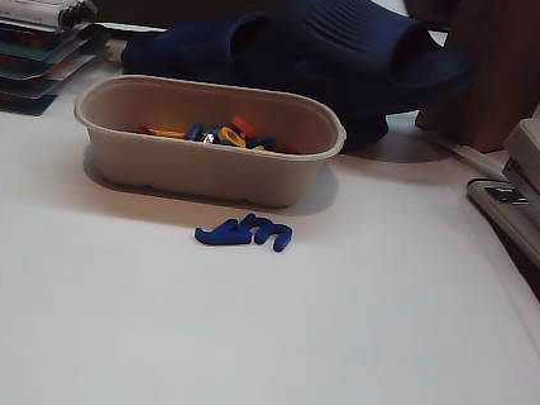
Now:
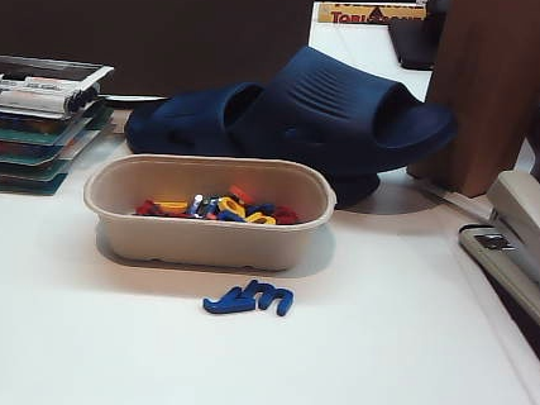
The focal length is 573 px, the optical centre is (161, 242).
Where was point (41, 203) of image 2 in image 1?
[27, 122]
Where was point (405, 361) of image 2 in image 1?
[407, 305]
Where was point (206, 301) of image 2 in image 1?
[199, 231]
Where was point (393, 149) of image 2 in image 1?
[411, 88]
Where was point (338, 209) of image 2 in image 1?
[344, 149]
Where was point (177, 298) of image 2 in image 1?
[168, 225]
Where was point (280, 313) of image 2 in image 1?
[276, 248]
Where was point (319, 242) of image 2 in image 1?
[321, 183]
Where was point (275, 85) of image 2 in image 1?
[289, 11]
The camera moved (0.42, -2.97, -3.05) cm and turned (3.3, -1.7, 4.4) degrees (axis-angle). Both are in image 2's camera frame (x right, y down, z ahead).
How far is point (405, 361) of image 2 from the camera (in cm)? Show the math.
Match in image 1: (407, 305)
Lens distortion: small
Corrected for the turn = (407, 305) rotated by (-3.3, 1.7, -4.4) degrees = (435, 320)
Shift in y = 320 - 361 = -41 px
Pixels from centre = 320 - 242 = 78 px
Depth = (focal length × move down - pixels from centre × move ahead) / shift = (573 × (-2.97) - 78 × (-3.05)) / (-41) = (-1701.81 - (-237.9)) / (-41) = -1463.91 / (-41) = 35.7 cm
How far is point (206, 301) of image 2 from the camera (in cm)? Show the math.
Match in image 1: (199, 231)
Lens distortion: small
Corrected for the turn = (199, 231) rotated by (-3.3, 1.7, -4.4) degrees = (216, 260)
Shift in y = 260 - 301 = -41 px
Pixels from centre = 260 - 242 = 18 px
Depth = (focal length × move down - pixels from centre × move ahead) / shift = (573 × (-2.97) - 18 × (-3.05)) / (-41) = (-1701.81 - (-54.9)) / (-41) = -1646.91 / (-41) = 40.2 cm
